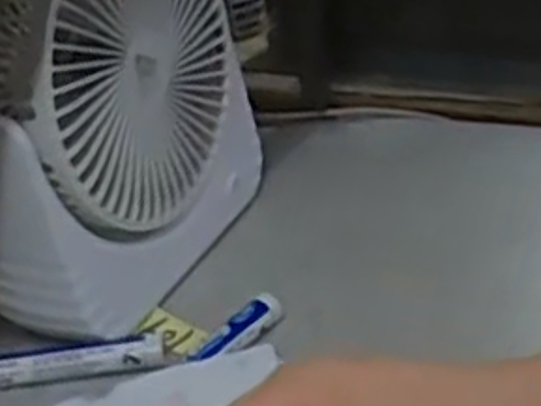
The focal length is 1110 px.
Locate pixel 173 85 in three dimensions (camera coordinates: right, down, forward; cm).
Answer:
(-5.4, -6.6, 62.3)

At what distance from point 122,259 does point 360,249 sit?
0.14 metres

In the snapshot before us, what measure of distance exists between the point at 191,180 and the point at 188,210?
1.8 centimetres

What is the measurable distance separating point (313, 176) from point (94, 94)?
23.0 cm

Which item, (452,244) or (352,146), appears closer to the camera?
(452,244)

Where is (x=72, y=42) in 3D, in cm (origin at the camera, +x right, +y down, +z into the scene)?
(-9.4, -7.7, 53.0)

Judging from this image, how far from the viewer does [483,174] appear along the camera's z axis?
0.71 meters

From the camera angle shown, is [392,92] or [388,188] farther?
[392,92]

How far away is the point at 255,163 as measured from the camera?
28.51 inches

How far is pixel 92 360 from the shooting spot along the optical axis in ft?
1.88

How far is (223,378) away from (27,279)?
0.11 meters

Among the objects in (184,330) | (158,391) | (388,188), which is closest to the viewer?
(158,391)

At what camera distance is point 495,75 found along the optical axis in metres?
0.83

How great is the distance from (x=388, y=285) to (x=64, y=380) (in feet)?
0.60

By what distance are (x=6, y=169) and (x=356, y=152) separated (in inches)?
11.62

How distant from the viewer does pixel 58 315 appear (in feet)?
1.87

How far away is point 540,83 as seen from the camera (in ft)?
2.67

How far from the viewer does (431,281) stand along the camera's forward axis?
627mm

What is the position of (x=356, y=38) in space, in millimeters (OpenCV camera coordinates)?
(68, -130, 866)

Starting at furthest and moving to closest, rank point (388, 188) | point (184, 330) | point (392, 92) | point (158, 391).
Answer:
point (392, 92)
point (388, 188)
point (184, 330)
point (158, 391)

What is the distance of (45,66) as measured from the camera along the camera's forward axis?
516 millimetres

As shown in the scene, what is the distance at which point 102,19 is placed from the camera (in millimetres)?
553

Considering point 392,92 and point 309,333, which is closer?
point 309,333
